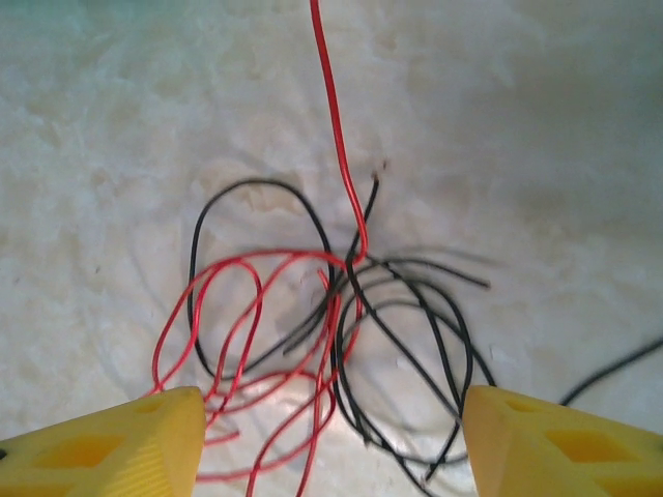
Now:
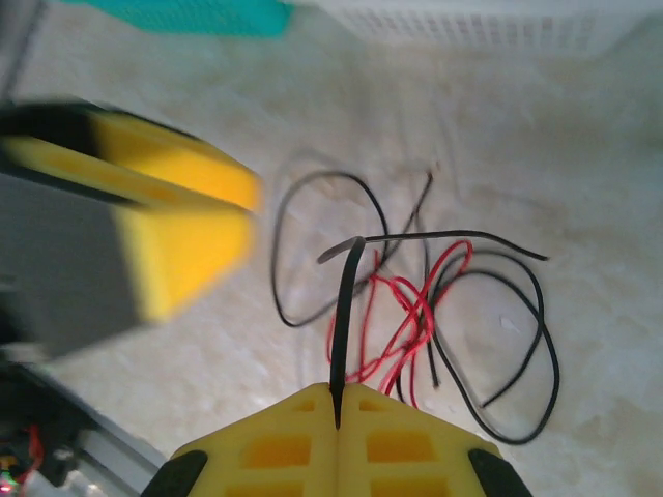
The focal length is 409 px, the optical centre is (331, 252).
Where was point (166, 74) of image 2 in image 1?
[21, 53]
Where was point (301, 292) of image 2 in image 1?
[233, 332]
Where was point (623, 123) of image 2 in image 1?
[630, 74]
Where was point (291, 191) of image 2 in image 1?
[206, 202]
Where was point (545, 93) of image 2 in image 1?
[523, 40]
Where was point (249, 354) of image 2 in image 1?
hidden
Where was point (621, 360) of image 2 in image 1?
[647, 393]
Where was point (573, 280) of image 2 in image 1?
[579, 293]
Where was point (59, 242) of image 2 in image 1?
out of view
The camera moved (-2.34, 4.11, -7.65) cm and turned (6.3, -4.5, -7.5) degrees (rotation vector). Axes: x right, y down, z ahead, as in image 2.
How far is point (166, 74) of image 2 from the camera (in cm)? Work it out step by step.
Match in image 1: (21, 53)
Lens distortion: small
Without the rotation = (21, 53) rotated by (-6.3, 4.5, 7.5) degrees = (104, 82)
Shift in x = 104 − 166 = -62 px
Pixels from centre = 104 − 331 = -227 px
Depth = (focal length × move right − pixels from centre × move ahead) ÷ shift = (409 × (-2.34) − (-227) × (-7.65)) ÷ (-62) = (-957.06 − 1736.55) ÷ (-62) = -2693.61 ÷ (-62) = 43.4 cm
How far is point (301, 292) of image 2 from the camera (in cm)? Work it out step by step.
Match in image 1: (233, 332)
Lens distortion: small
Without the rotation = (233, 332) rotated by (-6.3, 4.5, 7.5) degrees = (252, 366)
Shift in y = 366 − 292 = 74 px
Pixels from centre = 366 − 252 = 114 px
Depth = (focal length × move down − pixels from centre × move ahead) ÷ shift = (409 × 4.11 − 114 × (-7.65)) ÷ 74 = (1680.99 − (-872.1)) ÷ 74 = 2553.09 ÷ 74 = 34.5 cm
